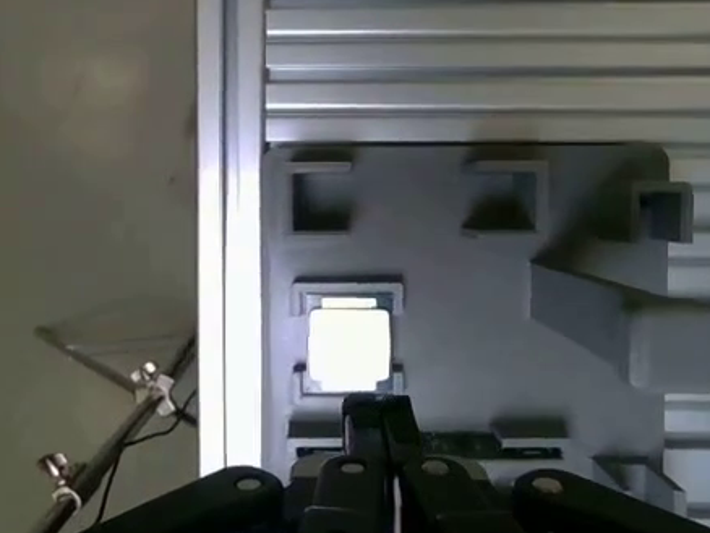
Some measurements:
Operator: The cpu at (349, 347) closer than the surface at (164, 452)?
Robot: yes
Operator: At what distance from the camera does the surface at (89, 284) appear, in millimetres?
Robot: roughly 1108 millimetres
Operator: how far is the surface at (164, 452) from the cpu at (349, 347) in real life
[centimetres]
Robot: roughly 92.7 centimetres
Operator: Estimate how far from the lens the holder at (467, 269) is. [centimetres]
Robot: roughly 34.1 centimetres
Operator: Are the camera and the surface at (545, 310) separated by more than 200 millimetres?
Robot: yes
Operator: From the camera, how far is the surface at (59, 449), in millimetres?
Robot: roughly 1132 millimetres
